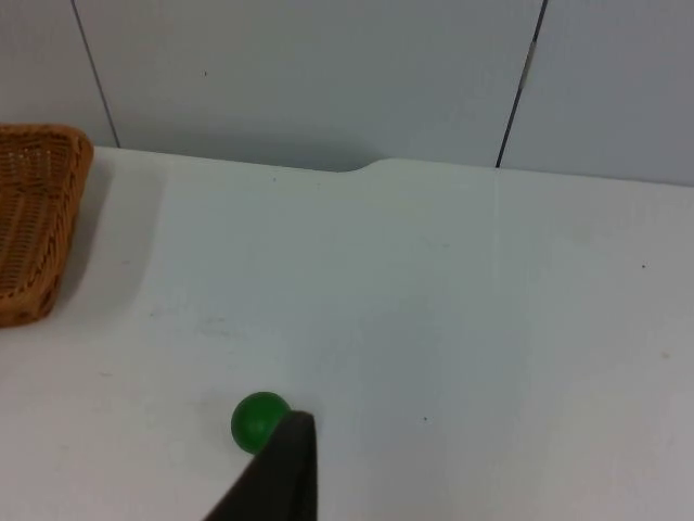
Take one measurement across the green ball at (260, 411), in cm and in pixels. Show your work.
Physical size ≈ 4.3 cm
Endpoints: (237, 444), (273, 394)
Size in pixels = √((273 − 237)² + (444 − 394)²) = 62 px
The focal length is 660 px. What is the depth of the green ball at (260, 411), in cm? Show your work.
Depth = focal length × physical size ÷ size in pixels = 660 × 4.3 ÷ 62 = 45.8 cm
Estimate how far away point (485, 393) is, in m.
0.525
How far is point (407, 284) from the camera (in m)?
0.591
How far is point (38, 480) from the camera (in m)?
0.469
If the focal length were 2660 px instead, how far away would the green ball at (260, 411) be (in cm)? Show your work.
Depth = focal length × physical size ÷ size in pixels = 2660 × 4.3 ÷ 62 = 184.5 cm
